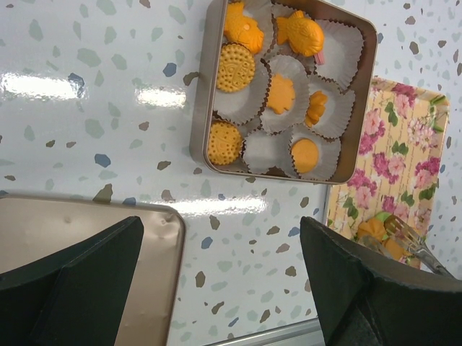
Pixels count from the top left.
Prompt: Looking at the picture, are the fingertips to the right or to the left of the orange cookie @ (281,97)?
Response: Left

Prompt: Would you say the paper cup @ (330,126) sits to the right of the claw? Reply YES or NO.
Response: YES

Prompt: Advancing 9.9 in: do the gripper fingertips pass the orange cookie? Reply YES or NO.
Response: YES

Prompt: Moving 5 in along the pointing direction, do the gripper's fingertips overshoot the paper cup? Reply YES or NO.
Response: NO

